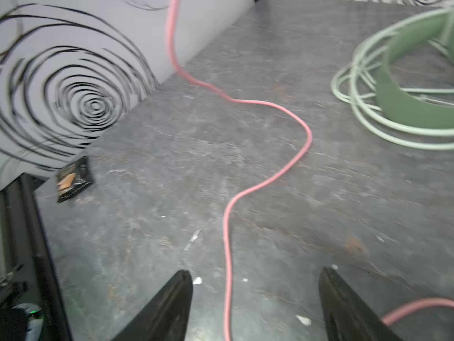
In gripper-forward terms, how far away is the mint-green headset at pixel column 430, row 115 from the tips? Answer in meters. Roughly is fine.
~0.13 meters
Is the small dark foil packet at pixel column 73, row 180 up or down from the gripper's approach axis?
down
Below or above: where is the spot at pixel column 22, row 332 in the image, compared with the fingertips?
below
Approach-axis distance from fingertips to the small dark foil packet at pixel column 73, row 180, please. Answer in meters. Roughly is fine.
~0.22 meters
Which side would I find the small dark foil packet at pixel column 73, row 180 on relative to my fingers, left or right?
left
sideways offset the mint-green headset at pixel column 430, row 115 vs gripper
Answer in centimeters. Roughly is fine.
18 centimeters right
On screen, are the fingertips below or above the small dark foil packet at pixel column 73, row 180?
below
